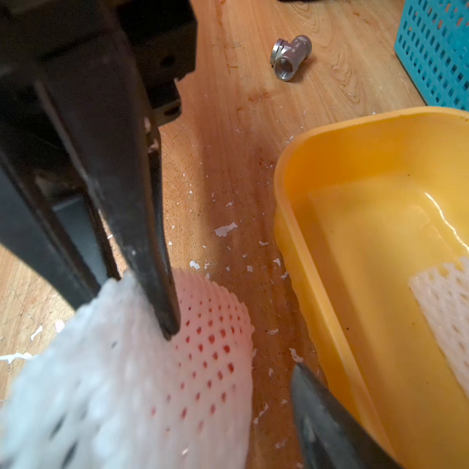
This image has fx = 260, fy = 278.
| hand lateral shift for the yellow tray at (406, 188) | right by 17.9cm |
| jaw tips to the yellow tray forward along the gripper's axis | 15.8cm |
